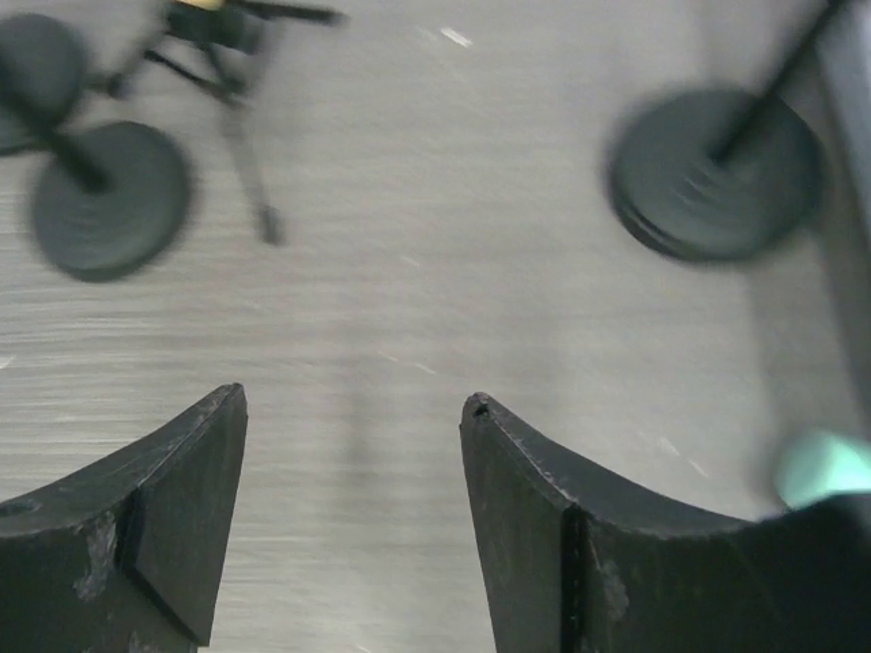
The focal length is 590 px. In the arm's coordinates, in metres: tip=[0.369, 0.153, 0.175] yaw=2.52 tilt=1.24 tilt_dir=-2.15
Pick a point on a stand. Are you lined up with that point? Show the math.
Stand: pixel (716, 163)
Spot straight below the gripper: (399, 480)
Offset right in the picture ≈ 0.176 m
Offset up in the picture ≈ 0.158 m
Picture right, in the arm's axes = (cos(yaw), sin(yaw)) = (cos(2.52), sin(2.52)) = (-0.813, 0.582)
Picture up, in the arm's axes = (-sin(yaw), cos(yaw)) = (-0.582, -0.813)
Move = offset right × picture right + offset up × picture up = 0.176 × (-0.813, 0.582) + 0.158 × (-0.582, -0.813) = (-0.235, -0.026) m
New position = tip + move = (0.369, 0.153) + (-0.235, -0.026) = (0.134, 0.127) m
Distance to move = √((-0.235)² + (-0.026)²) = 0.236 m
Lined up (within 0.02 m)? 0.236 ≥ 0.02, so no
